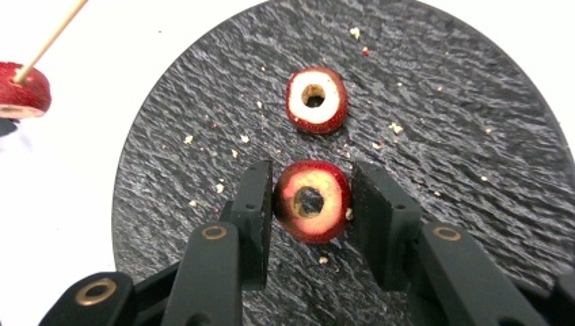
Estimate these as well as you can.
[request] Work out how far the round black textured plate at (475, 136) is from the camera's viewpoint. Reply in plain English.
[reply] From the look of it, the round black textured plate at (475, 136) is 0.126m from the camera.
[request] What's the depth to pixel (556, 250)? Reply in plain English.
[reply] Pixel (556, 250) has a depth from the camera of 0.108m.
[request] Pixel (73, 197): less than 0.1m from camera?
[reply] no
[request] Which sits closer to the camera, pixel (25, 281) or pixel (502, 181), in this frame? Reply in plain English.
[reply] Of pixel (25, 281) and pixel (502, 181), the shallower in depth is pixel (502, 181).
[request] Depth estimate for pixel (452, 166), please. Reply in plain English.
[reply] Measured from the camera, pixel (452, 166) is 0.128m away.
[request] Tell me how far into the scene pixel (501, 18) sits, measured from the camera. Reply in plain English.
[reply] Pixel (501, 18) is at a depth of 0.145m.
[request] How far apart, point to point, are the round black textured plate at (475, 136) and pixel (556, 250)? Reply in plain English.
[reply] The round black textured plate at (475, 136) and pixel (556, 250) sit about 0.051m from each other.
